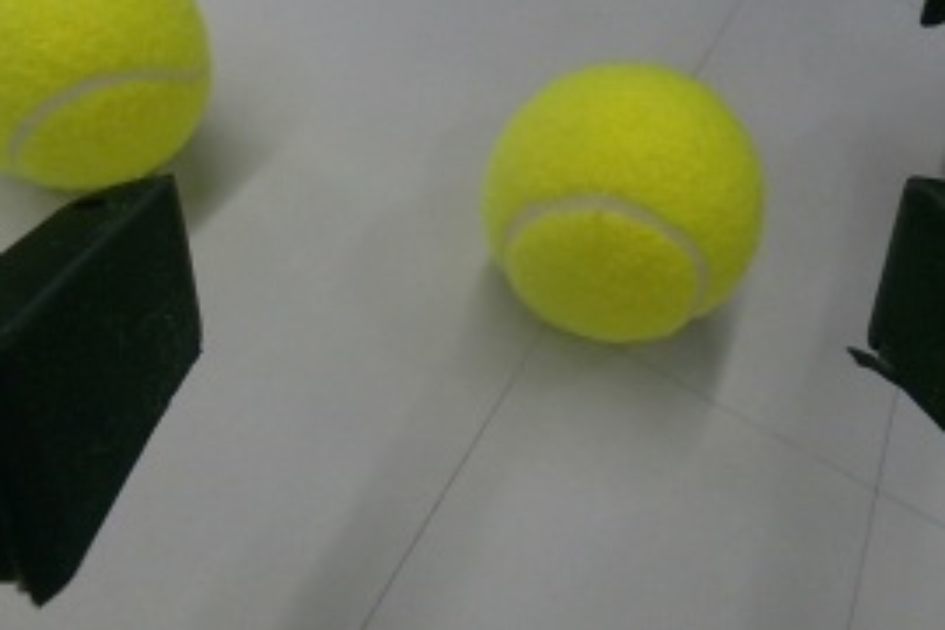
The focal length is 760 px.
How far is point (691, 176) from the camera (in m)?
0.157
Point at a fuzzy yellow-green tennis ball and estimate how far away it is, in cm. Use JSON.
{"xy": [57, 40], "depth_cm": 16.0}
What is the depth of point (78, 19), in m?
0.162
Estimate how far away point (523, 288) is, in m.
0.178
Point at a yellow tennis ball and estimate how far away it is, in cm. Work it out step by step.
Position in the image: (624, 204)
Endpoints: (484, 203), (761, 203)
Apparent size = 761 - 484 = 277 px
Real size ≈ 6.2 cm
Distance = focal length × real size / apparent size = 760 × 6.2 / 277 = 17.0 cm
